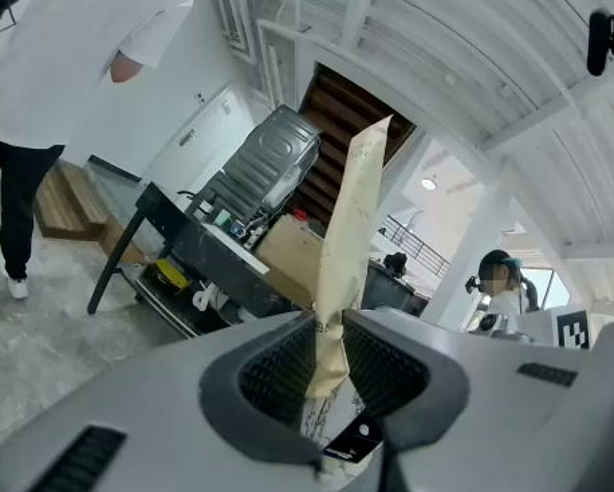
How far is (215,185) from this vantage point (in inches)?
62.02

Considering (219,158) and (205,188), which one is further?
(219,158)

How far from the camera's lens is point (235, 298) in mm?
849

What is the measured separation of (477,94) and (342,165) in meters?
1.71

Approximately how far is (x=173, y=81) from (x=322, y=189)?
96.20 inches

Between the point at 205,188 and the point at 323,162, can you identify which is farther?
the point at 323,162

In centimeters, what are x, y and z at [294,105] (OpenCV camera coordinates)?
(-23.8, -214.4, 264.8)

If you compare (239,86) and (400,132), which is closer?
(400,132)

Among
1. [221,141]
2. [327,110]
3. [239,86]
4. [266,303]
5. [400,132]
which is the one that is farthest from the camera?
[221,141]

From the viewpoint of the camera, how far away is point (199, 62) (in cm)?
173.3

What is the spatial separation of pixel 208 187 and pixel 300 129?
0.93 meters

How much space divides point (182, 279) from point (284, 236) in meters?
0.73

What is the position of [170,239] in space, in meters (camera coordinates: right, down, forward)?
(-0.617, -0.015, 0.843)

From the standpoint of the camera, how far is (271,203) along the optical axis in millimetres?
1714

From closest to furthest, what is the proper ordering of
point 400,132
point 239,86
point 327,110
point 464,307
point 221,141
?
point 464,307, point 400,132, point 327,110, point 239,86, point 221,141

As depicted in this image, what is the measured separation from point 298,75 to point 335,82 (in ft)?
1.74

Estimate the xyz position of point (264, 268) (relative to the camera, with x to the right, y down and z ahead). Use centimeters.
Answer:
(-23.7, 13.0, 114.3)

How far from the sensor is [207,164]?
3.40 metres

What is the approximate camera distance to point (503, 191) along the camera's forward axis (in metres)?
1.35

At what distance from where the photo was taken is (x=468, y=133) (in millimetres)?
1319

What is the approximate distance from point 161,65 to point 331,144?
223.2 centimetres

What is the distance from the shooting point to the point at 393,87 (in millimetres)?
1333

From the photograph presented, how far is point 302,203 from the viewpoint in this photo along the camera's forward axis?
10.222 ft
